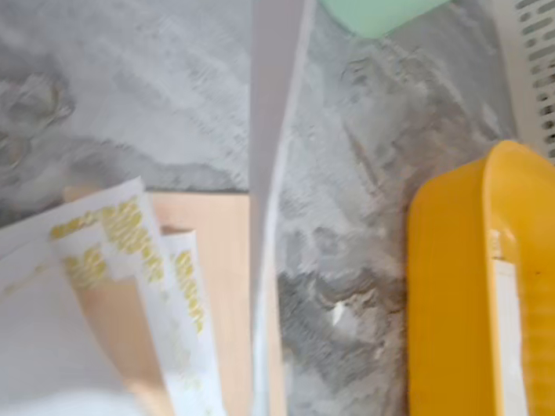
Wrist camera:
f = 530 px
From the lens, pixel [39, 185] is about 20 cm away.
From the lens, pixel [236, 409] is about 24 cm away.
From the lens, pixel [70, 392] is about 19 cm away.
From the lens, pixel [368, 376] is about 30 cm away.
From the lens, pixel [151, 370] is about 21 cm away.
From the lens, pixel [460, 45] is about 43 cm away.
